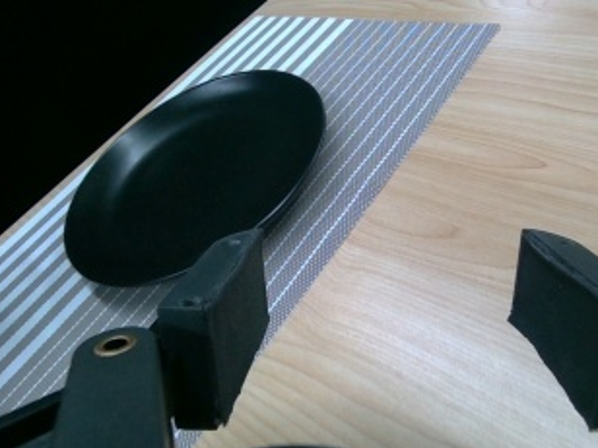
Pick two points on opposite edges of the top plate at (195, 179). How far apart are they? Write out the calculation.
True size ≈ 20.8 cm
Opposite edges: (64, 244), (324, 108)
Apparent size = sqrt((324 - 64)^2 + (244 - 108)^2) = 293 px
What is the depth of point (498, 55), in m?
0.316
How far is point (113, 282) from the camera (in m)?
0.260
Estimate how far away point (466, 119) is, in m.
0.285
